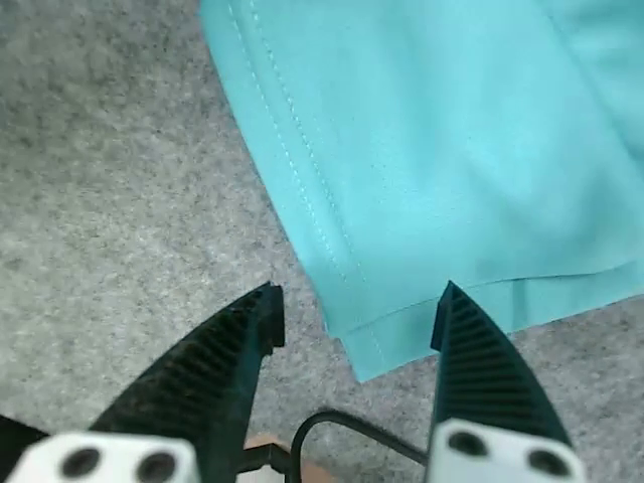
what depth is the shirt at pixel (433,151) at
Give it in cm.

Somewhere near 14.4 cm.

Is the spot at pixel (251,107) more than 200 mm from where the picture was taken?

Nope

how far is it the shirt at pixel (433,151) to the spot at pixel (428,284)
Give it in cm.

Approximately 4.7 cm.

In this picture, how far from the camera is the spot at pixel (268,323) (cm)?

About 12.0 cm from the camera.

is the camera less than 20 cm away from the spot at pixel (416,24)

Yep

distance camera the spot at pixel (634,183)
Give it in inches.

Its depth is about 5.7 in.

